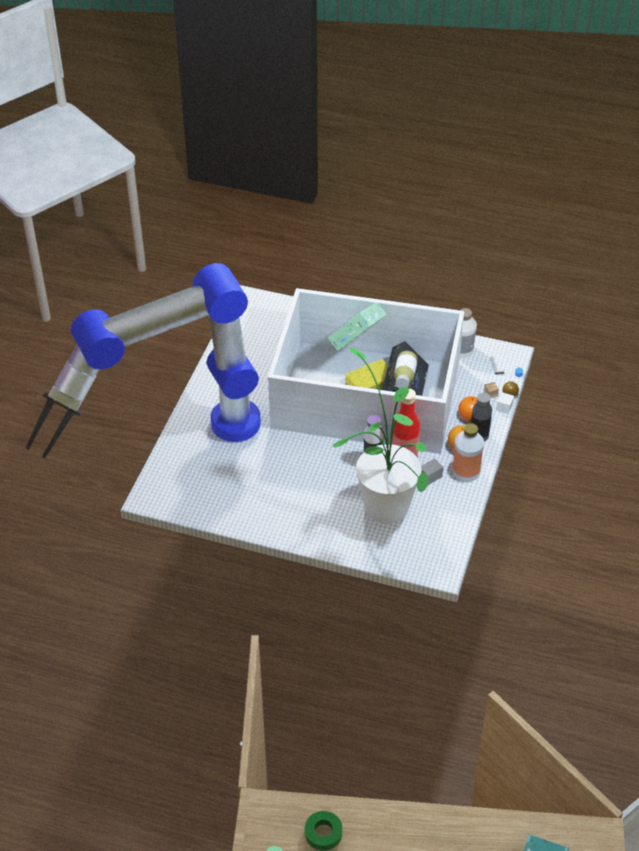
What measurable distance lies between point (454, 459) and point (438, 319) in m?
0.37

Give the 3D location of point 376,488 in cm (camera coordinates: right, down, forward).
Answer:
(12.1, 13.3, 308.5)

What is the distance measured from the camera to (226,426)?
333.0 cm

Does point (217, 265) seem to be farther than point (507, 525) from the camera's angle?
No

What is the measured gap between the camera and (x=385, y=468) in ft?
10.24

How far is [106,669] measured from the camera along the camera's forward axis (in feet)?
12.59

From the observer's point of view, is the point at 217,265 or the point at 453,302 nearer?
the point at 217,265

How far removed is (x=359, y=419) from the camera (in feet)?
10.79

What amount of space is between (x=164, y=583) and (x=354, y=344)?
954 millimetres

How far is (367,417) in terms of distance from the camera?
129.13 inches

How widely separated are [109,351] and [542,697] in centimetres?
150.9

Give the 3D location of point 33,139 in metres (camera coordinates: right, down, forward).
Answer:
(-0.914, -0.916, 4.653)

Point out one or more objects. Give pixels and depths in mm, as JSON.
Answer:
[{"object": "bottle", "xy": [482, 415], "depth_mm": 3276}]

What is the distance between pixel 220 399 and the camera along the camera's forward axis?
329.4 centimetres

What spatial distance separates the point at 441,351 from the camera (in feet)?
11.44

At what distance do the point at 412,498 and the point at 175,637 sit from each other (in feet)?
3.41

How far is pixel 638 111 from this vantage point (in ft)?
18.13

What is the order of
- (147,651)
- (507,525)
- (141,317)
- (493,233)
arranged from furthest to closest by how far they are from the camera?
(493,233) > (507,525) > (147,651) > (141,317)
